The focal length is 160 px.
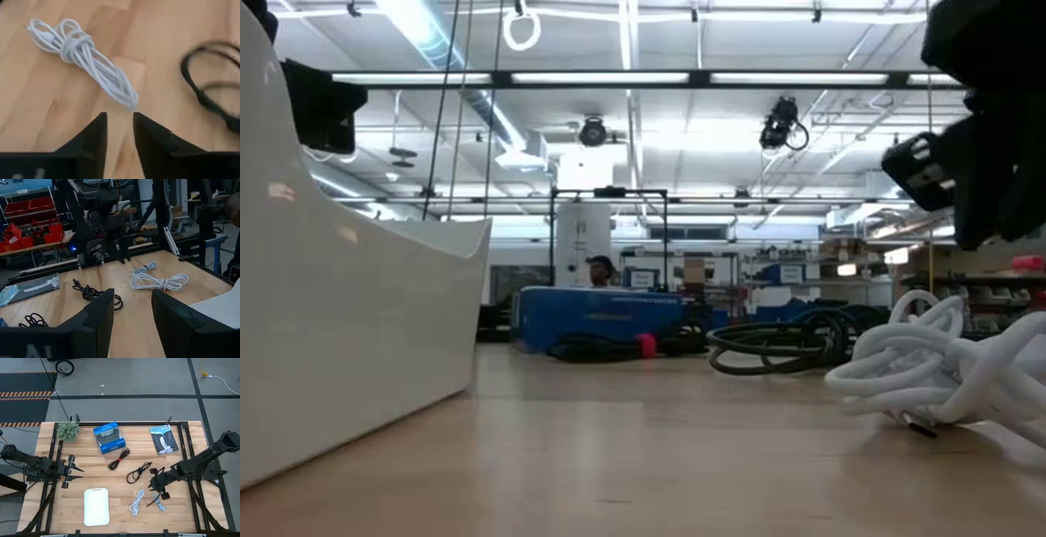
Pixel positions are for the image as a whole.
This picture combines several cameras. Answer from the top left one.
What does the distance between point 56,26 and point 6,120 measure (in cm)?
13.0

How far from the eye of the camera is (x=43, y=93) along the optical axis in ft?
0.614

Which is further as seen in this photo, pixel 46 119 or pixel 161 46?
pixel 161 46

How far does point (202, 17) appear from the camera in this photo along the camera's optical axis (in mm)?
236

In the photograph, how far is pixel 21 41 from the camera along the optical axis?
210mm

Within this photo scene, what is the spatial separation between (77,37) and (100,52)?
3.4 cm

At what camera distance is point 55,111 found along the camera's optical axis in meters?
0.181

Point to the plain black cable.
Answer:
(228, 85)

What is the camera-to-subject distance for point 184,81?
0.661ft

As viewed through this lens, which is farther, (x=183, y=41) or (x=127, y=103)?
(x=183, y=41)

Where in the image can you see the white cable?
(83,56)

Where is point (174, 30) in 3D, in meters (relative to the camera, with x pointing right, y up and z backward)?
(0.073, 0.081, -0.227)

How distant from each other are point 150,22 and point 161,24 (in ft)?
0.049

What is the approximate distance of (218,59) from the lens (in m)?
0.213

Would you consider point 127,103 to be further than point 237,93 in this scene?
No

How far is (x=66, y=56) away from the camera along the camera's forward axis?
7.32 inches

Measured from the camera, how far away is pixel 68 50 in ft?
0.596

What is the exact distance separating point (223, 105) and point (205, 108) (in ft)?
0.082

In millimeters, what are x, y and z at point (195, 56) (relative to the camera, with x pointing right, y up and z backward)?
(95, 42, -213)
